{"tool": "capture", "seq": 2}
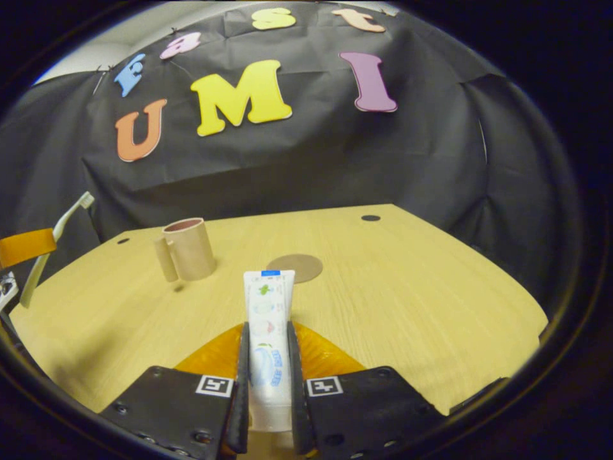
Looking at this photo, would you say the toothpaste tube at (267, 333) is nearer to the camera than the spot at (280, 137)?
Yes
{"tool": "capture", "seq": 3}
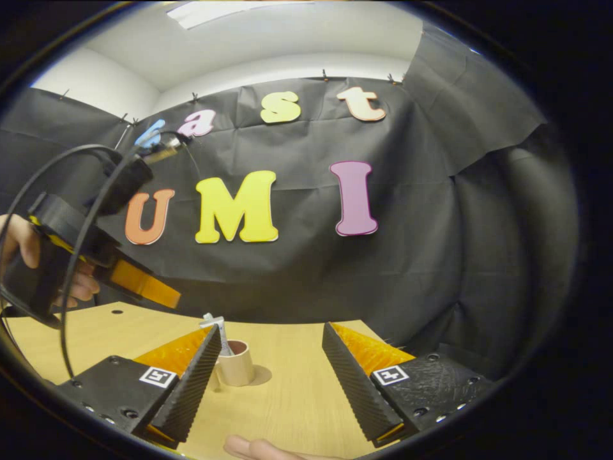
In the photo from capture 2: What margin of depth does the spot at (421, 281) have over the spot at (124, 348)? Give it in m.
I'd say 0.127 meters.
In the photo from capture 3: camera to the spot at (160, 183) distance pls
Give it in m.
It's roughly 0.828 meters from the lens.
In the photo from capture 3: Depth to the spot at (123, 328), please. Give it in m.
Depth: 0.413 meters.
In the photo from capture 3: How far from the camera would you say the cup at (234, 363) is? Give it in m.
I'd estimate 0.280 meters.
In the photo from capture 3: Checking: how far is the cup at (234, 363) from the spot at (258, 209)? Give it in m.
About 0.613 meters.
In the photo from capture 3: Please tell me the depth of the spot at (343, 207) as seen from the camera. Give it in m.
It's roughly 0.714 meters from the lens.
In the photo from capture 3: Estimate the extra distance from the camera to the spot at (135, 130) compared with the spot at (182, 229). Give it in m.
About 0.156 meters further away.
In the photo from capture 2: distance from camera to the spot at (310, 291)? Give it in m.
The camera is 0.268 meters from the spot at (310, 291).
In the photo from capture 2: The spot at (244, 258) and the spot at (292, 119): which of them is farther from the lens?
Probably the spot at (292, 119).
